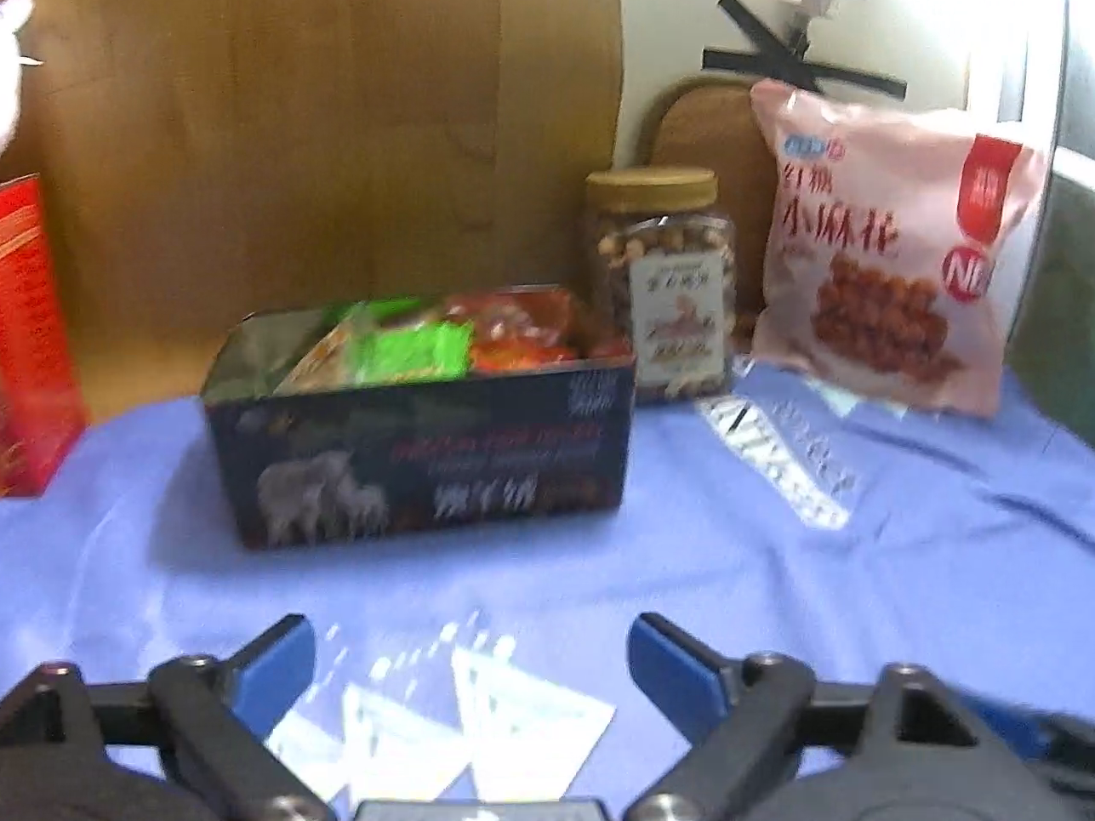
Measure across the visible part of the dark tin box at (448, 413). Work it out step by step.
Real span ≈ 19.7 cm
Edges: (212, 435), (632, 396)
Apparent span = sqrt((632 - 212)^2 + (435 - 396)^2) = 422 px
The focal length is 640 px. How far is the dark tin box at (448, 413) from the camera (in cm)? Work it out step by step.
Distance from the camera = focal length * real span / apparent span = 640 * 19.7 / 422 = 29.9 cm
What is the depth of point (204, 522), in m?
0.321
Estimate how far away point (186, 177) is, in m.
0.371
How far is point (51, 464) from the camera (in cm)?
36.1
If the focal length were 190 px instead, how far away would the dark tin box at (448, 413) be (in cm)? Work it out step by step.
Distance from the camera = focal length * real span / apparent span = 190 * 19.7 / 422 = 8.9 cm
